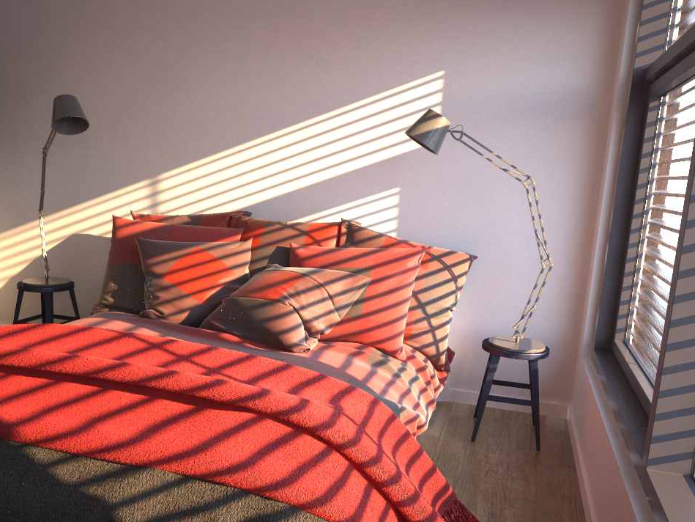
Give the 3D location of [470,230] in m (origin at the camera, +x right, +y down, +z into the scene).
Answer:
(0.69, -0.17, 3.67)

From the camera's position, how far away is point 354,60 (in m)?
3.74

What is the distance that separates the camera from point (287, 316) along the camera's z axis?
2.83 meters

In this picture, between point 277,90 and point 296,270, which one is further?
point 277,90

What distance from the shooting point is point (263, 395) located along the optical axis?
6.33ft

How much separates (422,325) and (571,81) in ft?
4.92

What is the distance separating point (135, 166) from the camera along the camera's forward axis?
13.7ft

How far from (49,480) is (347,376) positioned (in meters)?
1.16

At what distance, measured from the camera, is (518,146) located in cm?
356

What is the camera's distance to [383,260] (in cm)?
321

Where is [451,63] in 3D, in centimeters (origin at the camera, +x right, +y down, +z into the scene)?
(57, -107, 360)

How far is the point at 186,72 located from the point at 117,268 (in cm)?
132

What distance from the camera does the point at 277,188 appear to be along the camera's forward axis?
12.9ft

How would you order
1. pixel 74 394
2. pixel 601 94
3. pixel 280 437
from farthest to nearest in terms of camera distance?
1. pixel 601 94
2. pixel 74 394
3. pixel 280 437

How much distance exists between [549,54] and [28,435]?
3.01 meters

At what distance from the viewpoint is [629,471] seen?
2032mm

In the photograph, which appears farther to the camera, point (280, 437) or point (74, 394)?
point (74, 394)

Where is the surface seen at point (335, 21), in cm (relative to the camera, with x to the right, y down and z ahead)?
(-7, -134, 374)

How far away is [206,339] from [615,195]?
2.10 metres

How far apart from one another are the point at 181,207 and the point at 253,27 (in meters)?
1.16

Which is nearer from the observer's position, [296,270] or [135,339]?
[135,339]

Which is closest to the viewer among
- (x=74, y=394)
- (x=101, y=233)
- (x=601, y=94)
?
(x=74, y=394)

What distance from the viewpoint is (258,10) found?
3846mm
